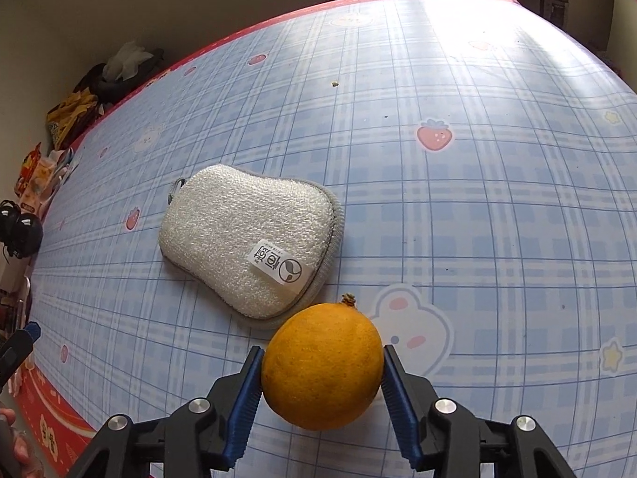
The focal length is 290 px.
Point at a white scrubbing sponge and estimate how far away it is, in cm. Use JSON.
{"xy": [249, 252], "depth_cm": 16.3}
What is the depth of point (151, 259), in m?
0.227
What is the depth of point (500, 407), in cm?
11.0
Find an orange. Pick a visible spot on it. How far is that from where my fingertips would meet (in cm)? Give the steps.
Where the fingertips would meet: at (321, 356), depth ~ 12.9 cm
Orange: at (324, 366), depth ~ 9.4 cm
Forward = object depth - fingertip depth = 9.4 - 12.9 = -3.5 cm
Right of the fingertips ~ 0.1 cm
Down from the fingertips ~ -0.6 cm
Straight-line distance = sqrt(forward**2 + right**2 + down**2) = sqrt((-3.5)**2 + 0.1**2 + (-0.6)**2) = 3.6 cm
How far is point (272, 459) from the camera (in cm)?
14.0
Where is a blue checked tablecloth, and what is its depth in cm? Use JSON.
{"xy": [507, 178], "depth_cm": 14.2}
